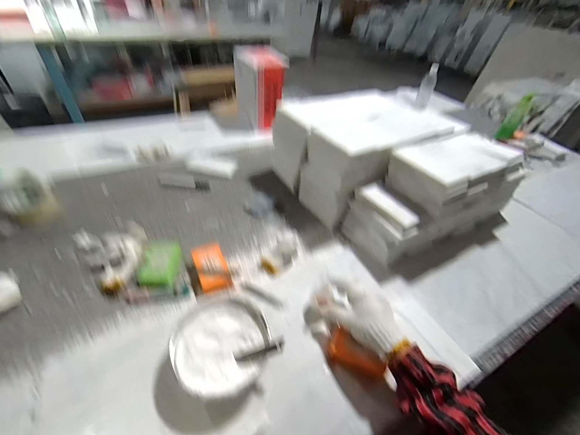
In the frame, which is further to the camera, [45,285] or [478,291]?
[478,291]

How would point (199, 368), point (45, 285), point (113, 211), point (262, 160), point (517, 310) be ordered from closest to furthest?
1. point (199, 368)
2. point (45, 285)
3. point (517, 310)
4. point (113, 211)
5. point (262, 160)

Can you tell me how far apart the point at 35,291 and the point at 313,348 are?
53.3cm

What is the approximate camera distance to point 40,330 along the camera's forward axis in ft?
1.483

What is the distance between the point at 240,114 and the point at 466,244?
3.172 feet

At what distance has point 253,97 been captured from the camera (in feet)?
3.291

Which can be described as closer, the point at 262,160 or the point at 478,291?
the point at 478,291

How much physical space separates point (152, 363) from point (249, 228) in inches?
13.63

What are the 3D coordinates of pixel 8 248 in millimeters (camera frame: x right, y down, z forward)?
(-608, 67, 568)

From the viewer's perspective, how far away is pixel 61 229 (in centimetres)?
61.1

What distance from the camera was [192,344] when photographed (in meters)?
0.407

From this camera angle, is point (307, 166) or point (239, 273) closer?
point (239, 273)

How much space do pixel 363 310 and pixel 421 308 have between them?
0.181 metres

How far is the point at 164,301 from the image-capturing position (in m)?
0.505

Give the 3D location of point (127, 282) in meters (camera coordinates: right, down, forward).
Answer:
(-0.312, 0.125, 0.506)

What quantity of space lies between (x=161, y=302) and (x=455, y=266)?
2.160 ft

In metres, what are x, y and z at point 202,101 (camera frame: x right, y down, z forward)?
(-0.800, -1.060, 2.403)

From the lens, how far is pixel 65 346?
0.439m

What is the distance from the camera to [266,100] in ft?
3.349

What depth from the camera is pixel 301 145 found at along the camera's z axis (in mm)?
718

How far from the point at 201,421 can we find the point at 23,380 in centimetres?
28.0

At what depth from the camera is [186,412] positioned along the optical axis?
38.4cm

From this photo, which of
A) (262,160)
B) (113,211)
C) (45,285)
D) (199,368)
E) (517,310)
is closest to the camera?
(199,368)
